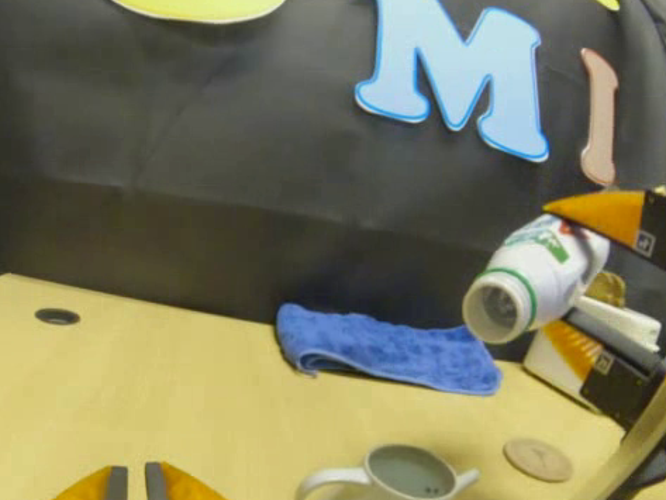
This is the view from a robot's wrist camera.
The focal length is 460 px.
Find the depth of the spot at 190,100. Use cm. 61.5 cm
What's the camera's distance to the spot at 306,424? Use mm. 414 mm
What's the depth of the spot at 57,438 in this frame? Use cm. 25.2 cm
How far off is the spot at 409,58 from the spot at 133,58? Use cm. 44.6 cm
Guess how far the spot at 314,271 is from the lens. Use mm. 714 mm
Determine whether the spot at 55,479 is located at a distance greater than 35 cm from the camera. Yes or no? No
